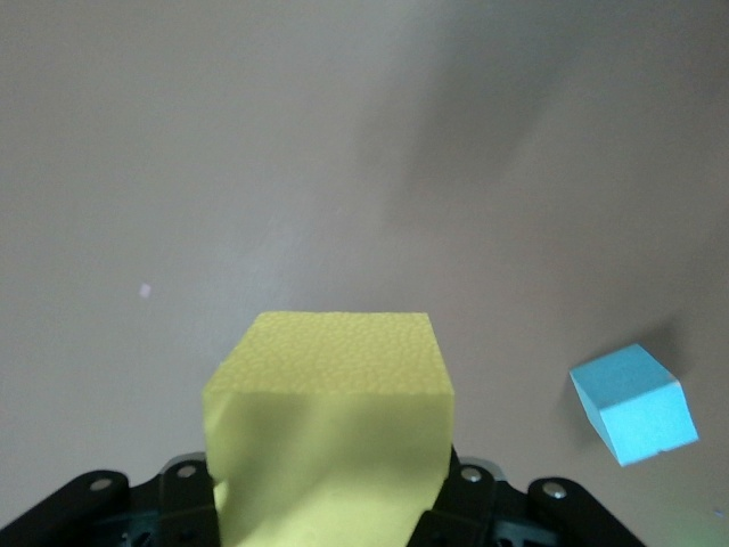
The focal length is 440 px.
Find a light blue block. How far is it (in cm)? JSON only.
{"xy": [633, 401], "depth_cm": 33.0}
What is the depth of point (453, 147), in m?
0.325
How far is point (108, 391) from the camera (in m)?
0.406
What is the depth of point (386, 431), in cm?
10.4
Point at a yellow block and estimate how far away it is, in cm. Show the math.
Position in the image: (327, 409)
Edges: (205, 429), (451, 429)
Size in pixels = 451 - 205 = 246 px
Actual size ≈ 5.9 cm
Distance = focal length · actual size / size in pixels = 440 · 5.9 / 246 = 10.6 cm
